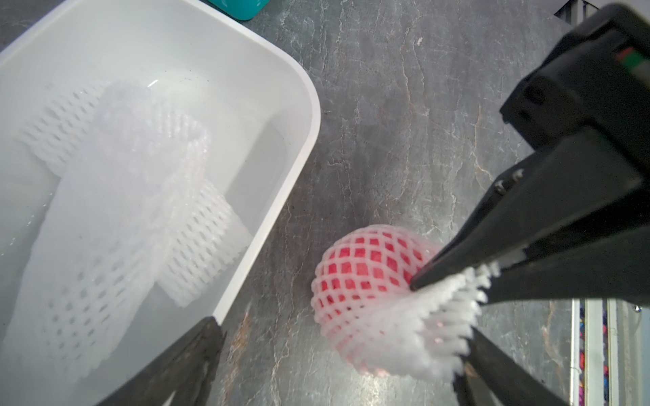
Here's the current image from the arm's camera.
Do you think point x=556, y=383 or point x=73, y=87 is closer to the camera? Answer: point x=73, y=87
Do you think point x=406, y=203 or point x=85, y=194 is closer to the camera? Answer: point x=85, y=194
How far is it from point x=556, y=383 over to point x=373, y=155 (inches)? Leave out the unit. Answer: 10.2
